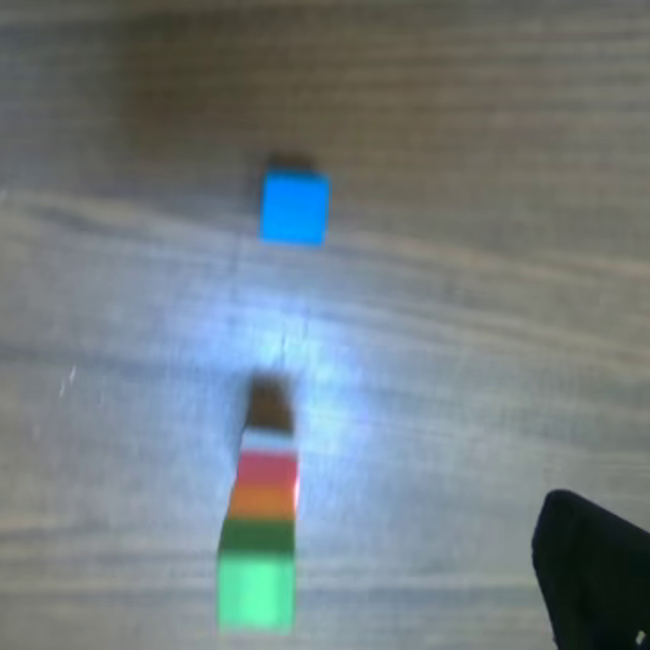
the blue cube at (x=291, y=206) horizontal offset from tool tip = Right by 1.3 cm
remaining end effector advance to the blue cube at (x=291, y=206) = 16.5 cm
